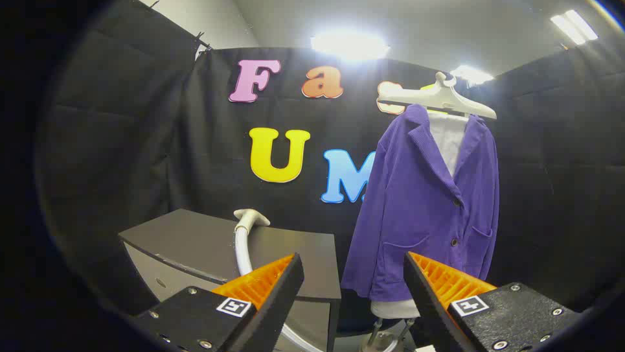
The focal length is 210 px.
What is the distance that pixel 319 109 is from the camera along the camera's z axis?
104.3 cm

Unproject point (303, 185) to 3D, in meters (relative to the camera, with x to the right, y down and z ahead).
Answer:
(-0.046, 0.052, 1.059)

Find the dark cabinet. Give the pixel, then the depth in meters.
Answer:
(204, 242), 0.433 meters

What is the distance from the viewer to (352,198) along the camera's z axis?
3.363 feet

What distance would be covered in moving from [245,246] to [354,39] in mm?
2945

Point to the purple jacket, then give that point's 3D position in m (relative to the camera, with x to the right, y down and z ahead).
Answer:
(424,203), at (0.261, 0.079, 0.447)

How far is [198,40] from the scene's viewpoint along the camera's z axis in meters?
0.933

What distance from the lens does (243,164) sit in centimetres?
102.7

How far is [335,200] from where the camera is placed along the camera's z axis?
1.037m

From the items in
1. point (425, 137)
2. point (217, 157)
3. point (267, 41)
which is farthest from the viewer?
point (267, 41)

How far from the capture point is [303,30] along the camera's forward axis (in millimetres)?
2154

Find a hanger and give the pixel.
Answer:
(440, 96)

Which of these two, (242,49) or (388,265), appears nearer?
(388,265)

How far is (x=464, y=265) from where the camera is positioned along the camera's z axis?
1.342 feet

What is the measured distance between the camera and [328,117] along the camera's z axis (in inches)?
41.05

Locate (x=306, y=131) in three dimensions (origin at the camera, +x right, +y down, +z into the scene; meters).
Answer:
(-0.034, -0.256, 1.049)

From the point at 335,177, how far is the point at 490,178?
71.2 cm

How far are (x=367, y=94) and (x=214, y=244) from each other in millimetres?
1020

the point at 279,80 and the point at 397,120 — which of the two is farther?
the point at 279,80

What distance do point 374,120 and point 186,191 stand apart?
1050mm
